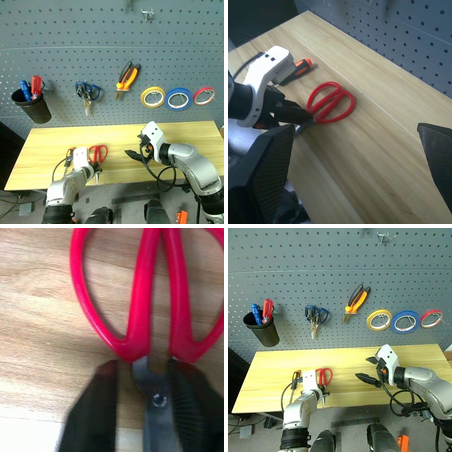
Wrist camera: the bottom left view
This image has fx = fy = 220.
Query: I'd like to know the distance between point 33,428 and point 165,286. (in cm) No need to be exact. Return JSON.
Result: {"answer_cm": 9}
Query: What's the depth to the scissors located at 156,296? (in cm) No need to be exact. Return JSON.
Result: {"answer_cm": 11}
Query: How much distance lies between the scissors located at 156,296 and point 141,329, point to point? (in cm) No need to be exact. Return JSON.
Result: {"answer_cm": 2}
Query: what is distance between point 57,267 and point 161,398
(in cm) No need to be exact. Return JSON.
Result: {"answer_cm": 8}
